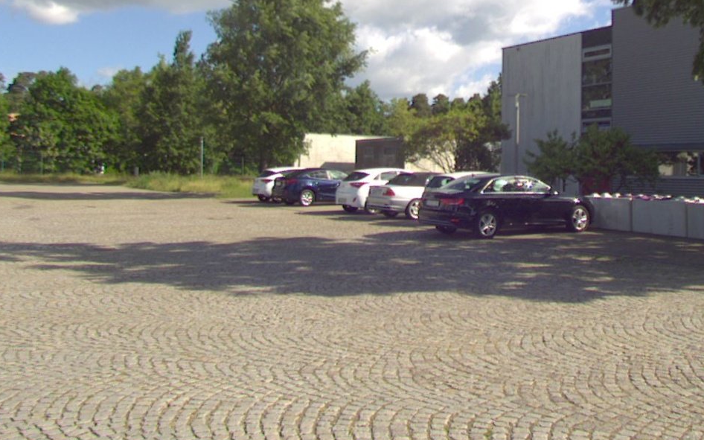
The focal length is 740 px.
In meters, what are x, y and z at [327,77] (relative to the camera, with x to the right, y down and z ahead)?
(-1.10, -6.43, 34.05)

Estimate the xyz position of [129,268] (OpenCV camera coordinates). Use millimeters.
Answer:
(-3814, 773, 13495)

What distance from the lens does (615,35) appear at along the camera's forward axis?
105 ft

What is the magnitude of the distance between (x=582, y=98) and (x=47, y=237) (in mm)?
24403

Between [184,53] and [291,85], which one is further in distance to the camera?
[184,53]

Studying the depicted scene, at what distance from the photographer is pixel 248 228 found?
21448mm

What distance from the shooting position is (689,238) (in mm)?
16305

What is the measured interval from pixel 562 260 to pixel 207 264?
21.3 ft

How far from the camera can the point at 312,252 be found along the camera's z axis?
15702mm

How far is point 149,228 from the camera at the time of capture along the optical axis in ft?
71.6

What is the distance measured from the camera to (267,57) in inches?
1322

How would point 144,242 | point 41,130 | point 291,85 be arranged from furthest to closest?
point 41,130 > point 291,85 > point 144,242

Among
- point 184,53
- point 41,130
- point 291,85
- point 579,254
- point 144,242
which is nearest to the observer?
point 579,254

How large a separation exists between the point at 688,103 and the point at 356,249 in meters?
19.3

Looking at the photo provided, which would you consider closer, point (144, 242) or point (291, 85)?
point (144, 242)

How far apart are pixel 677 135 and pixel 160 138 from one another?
158ft

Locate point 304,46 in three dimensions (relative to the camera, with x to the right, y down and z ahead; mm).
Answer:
(-2160, -7653, 33400)

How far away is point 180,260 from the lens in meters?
14.8

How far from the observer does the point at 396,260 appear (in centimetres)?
1385

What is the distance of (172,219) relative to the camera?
995 inches

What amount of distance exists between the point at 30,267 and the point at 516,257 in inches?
333

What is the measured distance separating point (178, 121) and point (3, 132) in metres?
21.5

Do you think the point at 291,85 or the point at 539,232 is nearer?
the point at 539,232
